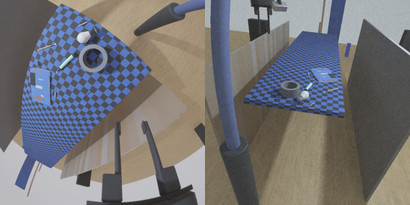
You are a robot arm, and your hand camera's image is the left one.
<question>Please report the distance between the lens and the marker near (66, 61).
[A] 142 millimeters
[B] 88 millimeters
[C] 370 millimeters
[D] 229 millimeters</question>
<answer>C</answer>
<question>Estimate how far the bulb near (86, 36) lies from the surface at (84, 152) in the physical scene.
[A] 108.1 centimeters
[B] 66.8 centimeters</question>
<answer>A</answer>
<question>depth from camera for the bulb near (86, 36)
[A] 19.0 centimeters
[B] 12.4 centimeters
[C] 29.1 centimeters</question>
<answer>C</answer>
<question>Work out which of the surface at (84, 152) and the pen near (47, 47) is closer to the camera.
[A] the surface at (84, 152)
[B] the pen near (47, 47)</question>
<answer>B</answer>
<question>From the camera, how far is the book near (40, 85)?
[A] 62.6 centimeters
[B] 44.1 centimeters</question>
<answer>B</answer>
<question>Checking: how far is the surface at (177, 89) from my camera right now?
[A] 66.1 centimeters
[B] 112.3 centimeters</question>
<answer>B</answer>
